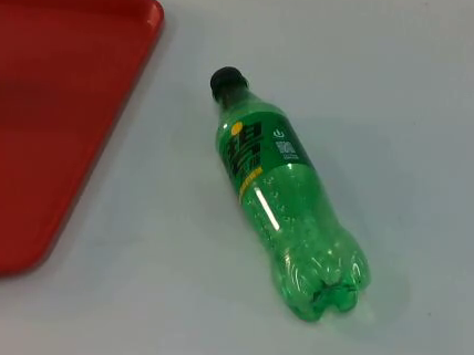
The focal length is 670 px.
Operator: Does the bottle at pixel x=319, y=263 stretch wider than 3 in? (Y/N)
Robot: N
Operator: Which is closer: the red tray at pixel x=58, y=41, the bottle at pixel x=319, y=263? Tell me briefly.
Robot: the bottle
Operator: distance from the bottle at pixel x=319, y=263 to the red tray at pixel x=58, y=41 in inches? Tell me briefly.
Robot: Looks like 15.3 in.
